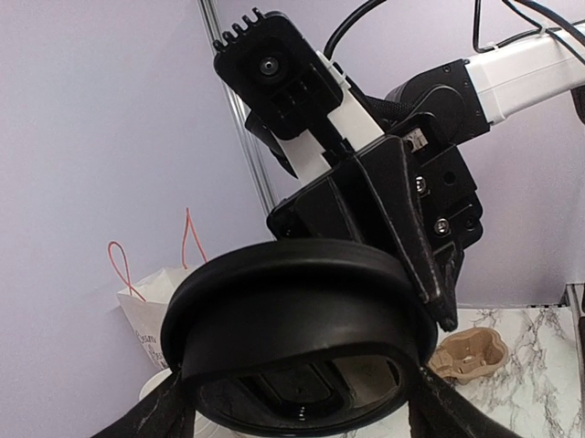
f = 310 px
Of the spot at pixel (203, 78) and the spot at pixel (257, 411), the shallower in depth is the spot at pixel (257, 411).
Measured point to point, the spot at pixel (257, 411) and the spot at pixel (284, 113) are 0.112 m apart.
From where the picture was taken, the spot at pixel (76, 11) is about 0.444 m away.
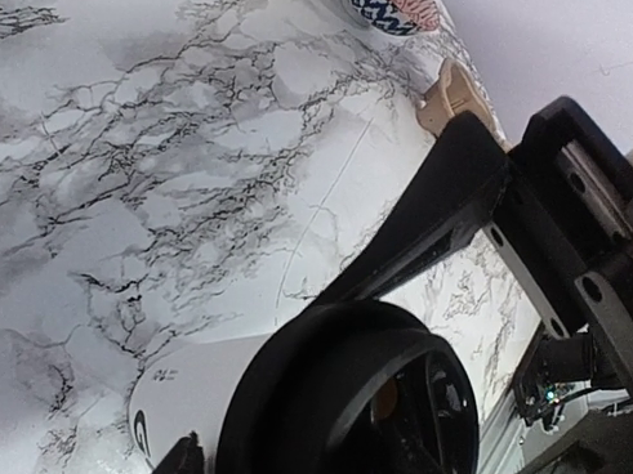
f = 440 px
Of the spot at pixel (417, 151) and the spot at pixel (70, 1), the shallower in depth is the spot at pixel (70, 1).
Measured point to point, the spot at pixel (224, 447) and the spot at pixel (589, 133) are 0.118 m apart.
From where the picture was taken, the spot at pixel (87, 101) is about 0.182 m away.
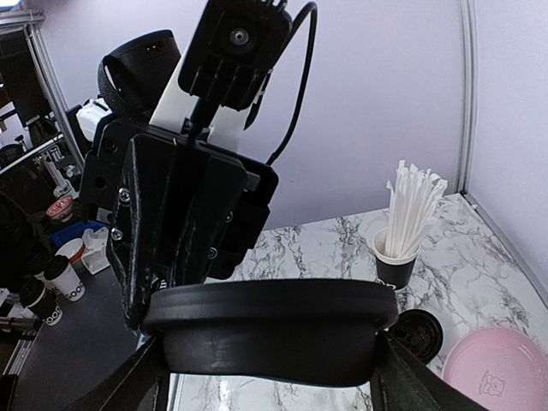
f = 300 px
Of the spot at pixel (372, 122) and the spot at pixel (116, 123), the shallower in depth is the spot at pixel (116, 123).
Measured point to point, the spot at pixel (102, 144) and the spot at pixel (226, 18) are 0.080 m apart.
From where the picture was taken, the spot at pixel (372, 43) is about 0.565 m away.
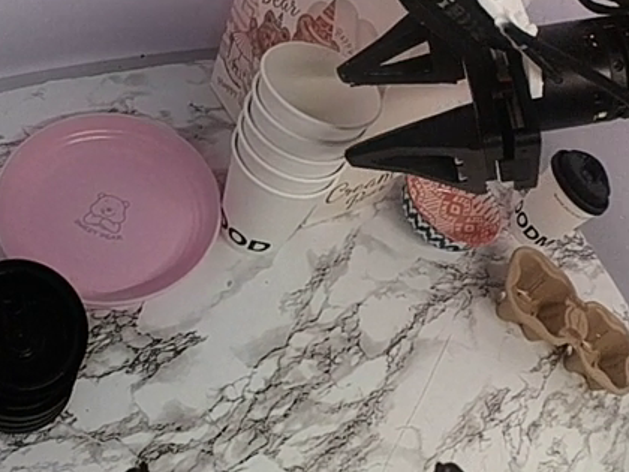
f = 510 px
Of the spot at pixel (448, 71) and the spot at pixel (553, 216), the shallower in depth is the spot at pixel (448, 71).
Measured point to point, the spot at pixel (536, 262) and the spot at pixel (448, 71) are 0.326 m apart.
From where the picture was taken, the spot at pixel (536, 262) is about 0.533 m away.
